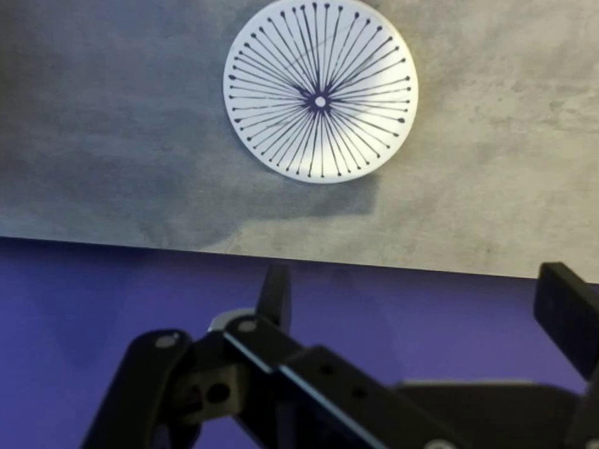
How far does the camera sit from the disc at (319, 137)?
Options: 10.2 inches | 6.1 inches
10.2 inches

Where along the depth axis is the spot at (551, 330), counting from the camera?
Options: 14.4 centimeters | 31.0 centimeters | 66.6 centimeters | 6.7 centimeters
14.4 centimeters

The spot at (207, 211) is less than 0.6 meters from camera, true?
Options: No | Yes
Yes

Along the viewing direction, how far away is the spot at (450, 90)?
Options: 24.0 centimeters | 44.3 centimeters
24.0 centimeters

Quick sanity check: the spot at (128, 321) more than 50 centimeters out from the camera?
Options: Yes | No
No

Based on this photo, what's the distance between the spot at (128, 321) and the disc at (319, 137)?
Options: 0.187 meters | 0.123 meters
0.187 meters

